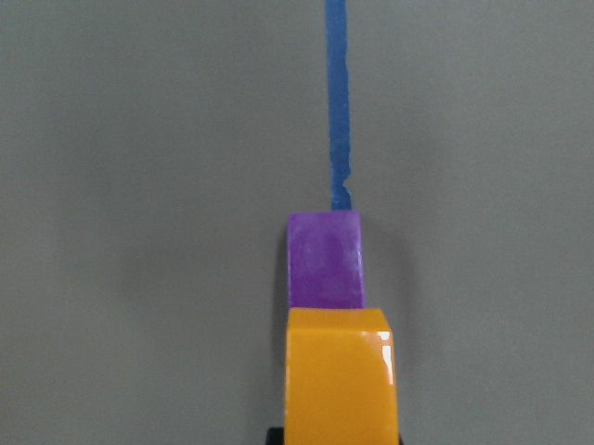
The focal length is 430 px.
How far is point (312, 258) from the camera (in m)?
0.180
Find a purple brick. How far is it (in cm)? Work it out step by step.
Position in the image: (325, 238)
Edges: (288, 260), (361, 260)
Size in the image = 361 - 288 = 73 px
Physical size ≈ 3.1 cm
Depth = focal length * physical size / size in the image = 430 * 3.1 / 73 = 18.3 cm
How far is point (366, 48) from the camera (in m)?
0.201
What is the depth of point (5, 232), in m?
0.219
